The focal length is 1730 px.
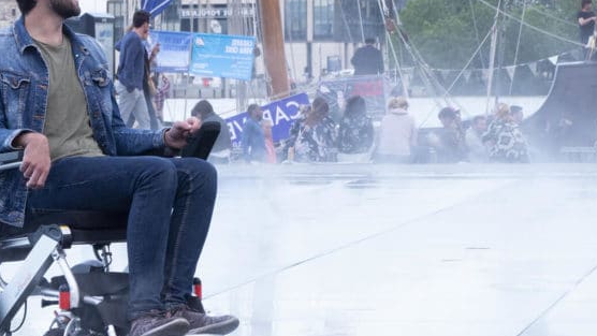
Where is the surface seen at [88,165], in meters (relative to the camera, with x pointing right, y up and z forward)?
(-0.66, 0.01, 5.41)

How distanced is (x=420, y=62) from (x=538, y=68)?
1688 cm

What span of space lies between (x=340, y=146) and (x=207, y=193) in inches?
671

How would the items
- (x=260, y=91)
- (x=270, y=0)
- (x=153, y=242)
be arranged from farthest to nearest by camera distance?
(x=260, y=91) > (x=270, y=0) > (x=153, y=242)

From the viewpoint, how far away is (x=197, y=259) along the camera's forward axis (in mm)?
5383

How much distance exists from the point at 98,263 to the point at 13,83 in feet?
2.19

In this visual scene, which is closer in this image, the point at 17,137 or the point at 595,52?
the point at 17,137

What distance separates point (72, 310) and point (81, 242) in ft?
0.80

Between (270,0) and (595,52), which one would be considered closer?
(270,0)

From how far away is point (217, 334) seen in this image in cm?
536

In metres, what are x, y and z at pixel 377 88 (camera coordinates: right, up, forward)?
(1.30, 1.31, 28.54)

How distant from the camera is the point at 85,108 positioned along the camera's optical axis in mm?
5688

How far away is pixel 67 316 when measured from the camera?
5.39m

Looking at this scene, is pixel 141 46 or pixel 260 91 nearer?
pixel 141 46

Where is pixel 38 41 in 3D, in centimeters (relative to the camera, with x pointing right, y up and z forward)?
(-86, 42, 566)

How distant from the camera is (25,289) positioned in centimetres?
553

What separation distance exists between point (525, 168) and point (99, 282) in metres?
14.4

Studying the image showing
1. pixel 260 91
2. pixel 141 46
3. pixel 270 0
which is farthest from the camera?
pixel 260 91

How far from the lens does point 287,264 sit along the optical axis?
30.6 ft

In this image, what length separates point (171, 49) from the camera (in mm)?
23099

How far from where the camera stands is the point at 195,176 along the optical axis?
213 inches

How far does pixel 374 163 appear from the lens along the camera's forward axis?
824 inches

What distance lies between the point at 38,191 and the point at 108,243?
321 mm
